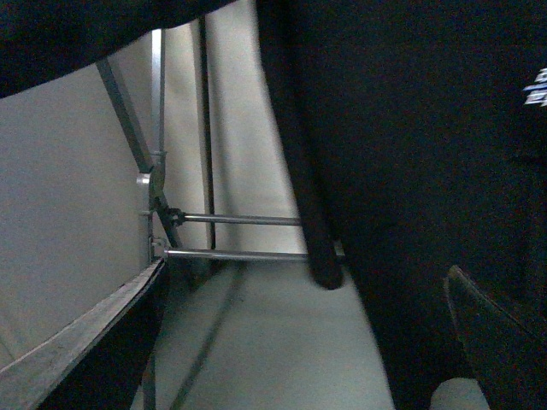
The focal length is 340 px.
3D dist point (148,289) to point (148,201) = 0.840 meters
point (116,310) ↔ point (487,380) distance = 0.089 meters
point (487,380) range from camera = 0.083 meters
